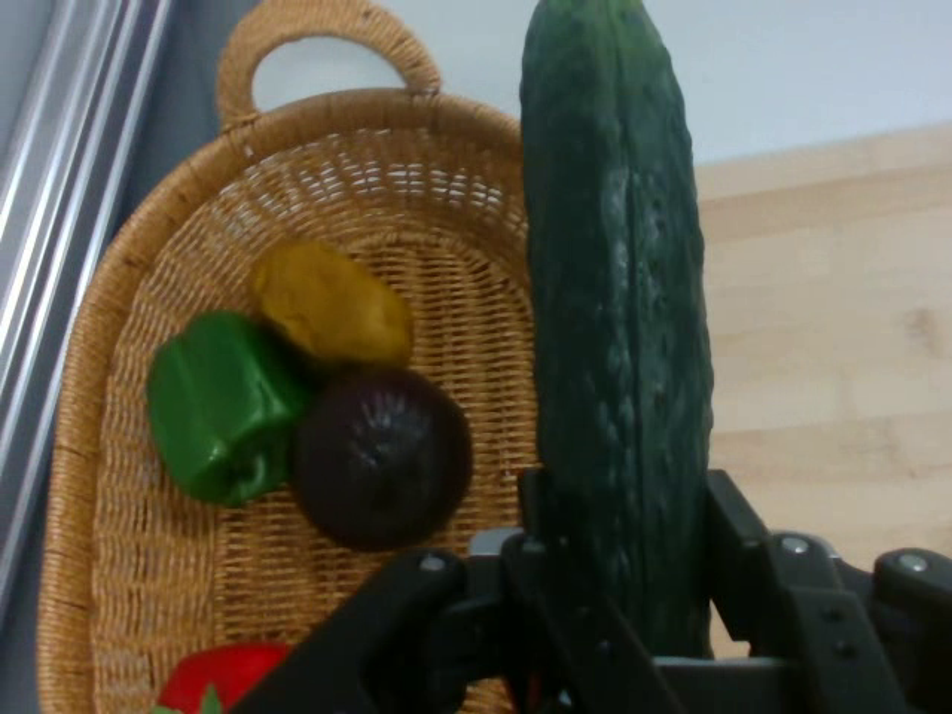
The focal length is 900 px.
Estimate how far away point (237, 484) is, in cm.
41.0
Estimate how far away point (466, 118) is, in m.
0.422
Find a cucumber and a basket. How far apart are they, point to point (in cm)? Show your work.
Cucumber: pixel (619, 326), depth: about 15.0 cm
Basket: pixel (134, 595), depth: about 42.3 cm
Offset in the image plane: about 21.8 cm
Depth offset = 42.3 - 15.0 = 27.3 cm
Straight-line distance = sqrt(offset in the image plane^2 + depth offset^2) = sqrt(21.8^2 + 27.3^2) = 34.9 cm
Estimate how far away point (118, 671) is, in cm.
40.7
